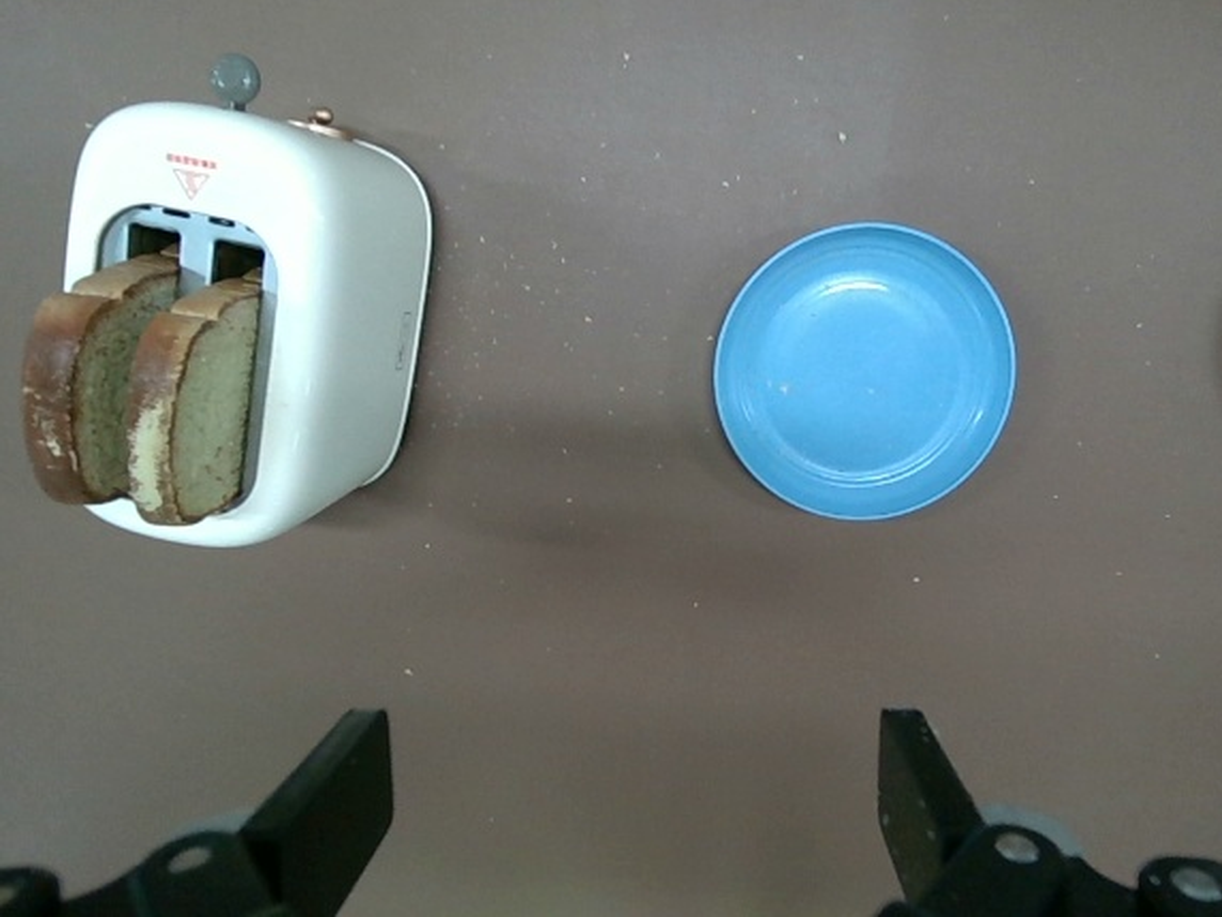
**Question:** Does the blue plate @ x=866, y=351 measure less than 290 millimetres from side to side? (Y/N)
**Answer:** Y.

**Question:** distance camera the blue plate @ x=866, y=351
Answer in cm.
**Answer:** About 56 centimetres.

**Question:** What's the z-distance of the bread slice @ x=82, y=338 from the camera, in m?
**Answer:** About 0.34 metres.

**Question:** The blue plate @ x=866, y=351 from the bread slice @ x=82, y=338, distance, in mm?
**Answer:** About 433 millimetres.

